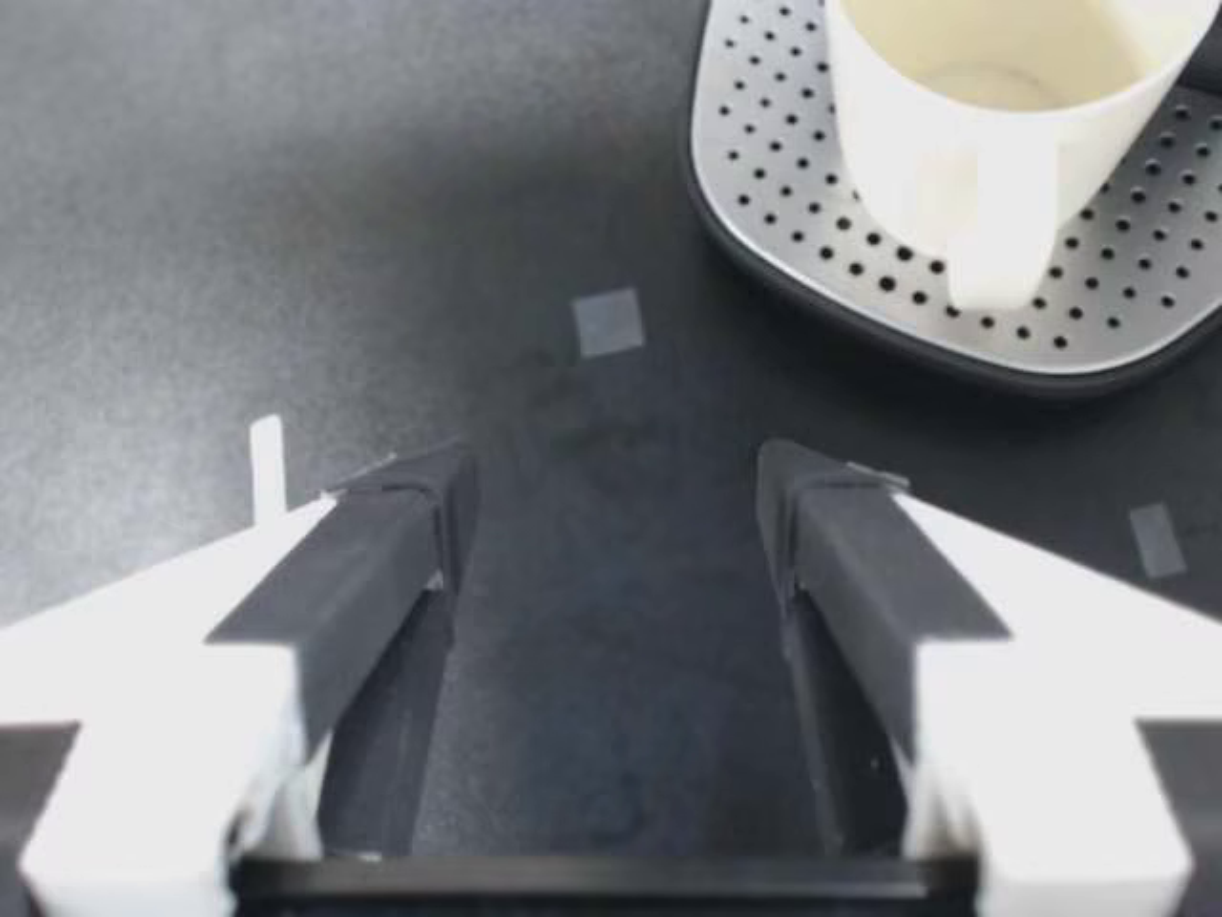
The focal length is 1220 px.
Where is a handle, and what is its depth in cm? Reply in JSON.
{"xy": [999, 258], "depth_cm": 25.2}
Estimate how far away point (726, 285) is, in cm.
36.4
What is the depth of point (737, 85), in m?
0.34
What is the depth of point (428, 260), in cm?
38.1
